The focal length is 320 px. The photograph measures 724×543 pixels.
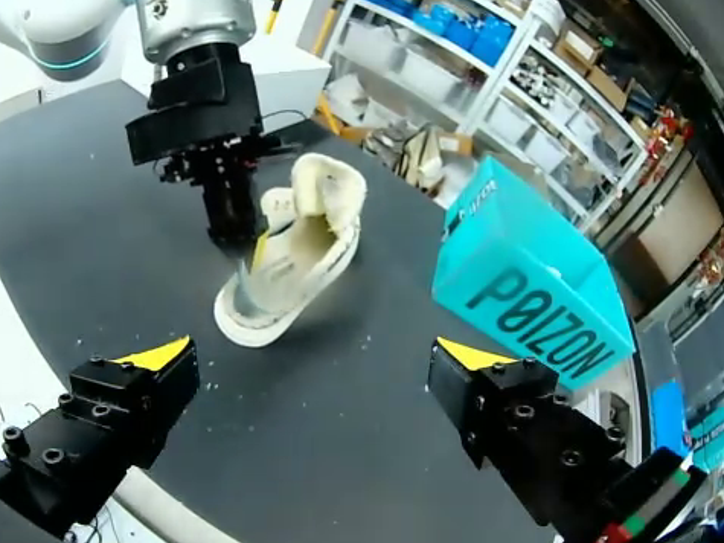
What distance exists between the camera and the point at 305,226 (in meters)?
0.365

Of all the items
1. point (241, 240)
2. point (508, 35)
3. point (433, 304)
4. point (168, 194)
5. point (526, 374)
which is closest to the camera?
point (526, 374)

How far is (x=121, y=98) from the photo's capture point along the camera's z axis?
43.8cm

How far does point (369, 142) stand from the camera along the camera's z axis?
1950 millimetres

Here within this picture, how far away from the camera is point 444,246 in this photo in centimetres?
56.1

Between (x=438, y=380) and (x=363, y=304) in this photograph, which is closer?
(x=438, y=380)

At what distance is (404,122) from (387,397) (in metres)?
2.240

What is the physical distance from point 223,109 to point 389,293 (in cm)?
33.6

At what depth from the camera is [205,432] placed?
0.791 ft

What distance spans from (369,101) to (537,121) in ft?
4.225

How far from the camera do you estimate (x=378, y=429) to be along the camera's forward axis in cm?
32.3

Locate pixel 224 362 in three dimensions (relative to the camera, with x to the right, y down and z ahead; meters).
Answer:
(-0.133, 0.094, 0.291)

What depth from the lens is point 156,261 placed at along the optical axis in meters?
0.313

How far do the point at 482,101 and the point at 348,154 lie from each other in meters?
1.727

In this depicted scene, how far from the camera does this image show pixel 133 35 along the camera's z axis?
1.307ft

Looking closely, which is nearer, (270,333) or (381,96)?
(270,333)

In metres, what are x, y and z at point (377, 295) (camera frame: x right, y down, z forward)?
(0.021, 0.032, 0.442)

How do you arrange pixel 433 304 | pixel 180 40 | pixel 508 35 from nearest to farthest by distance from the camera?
pixel 180 40
pixel 433 304
pixel 508 35

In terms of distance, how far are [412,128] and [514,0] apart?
1241 mm

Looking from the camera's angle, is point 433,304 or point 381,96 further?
point 381,96

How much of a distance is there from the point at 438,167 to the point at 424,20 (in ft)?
3.475

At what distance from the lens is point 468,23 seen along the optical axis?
1.688 m

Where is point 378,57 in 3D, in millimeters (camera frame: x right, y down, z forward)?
(169, -1520, 1945)
